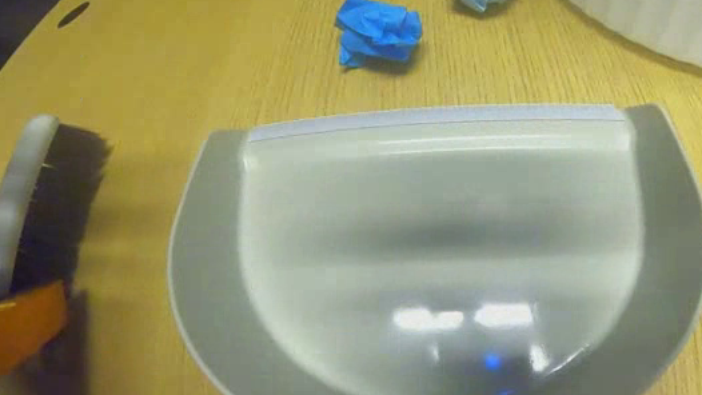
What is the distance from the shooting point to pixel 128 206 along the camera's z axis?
0.23 m

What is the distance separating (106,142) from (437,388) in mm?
268

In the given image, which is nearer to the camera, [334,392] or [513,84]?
[334,392]

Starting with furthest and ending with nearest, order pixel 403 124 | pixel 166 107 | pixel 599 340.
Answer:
pixel 166 107 > pixel 403 124 > pixel 599 340

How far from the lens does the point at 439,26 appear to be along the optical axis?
233mm

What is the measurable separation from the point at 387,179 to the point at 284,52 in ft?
0.43

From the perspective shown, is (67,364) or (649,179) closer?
(649,179)

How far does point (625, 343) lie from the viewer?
11.5 centimetres

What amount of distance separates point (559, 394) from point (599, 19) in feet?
0.73

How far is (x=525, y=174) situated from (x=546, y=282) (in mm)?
51

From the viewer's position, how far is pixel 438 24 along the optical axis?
23.4 cm

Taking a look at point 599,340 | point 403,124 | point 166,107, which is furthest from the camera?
point 166,107

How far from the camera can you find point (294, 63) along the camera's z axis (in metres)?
0.24

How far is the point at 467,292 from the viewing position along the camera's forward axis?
0.15 metres

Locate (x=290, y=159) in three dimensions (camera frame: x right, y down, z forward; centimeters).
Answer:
(-2.8, -2.0, 19.3)

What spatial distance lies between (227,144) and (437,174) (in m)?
0.10

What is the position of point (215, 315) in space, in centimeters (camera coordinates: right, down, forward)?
(-5.2, 4.8, 15.1)

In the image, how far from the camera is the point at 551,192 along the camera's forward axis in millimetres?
157

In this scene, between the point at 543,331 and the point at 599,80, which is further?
the point at 599,80

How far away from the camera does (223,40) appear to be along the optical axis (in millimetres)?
279

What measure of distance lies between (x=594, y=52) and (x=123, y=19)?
0.42m

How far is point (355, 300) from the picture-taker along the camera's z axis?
16.0 cm

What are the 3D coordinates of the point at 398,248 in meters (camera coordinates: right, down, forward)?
(0.018, 0.022, 0.164)
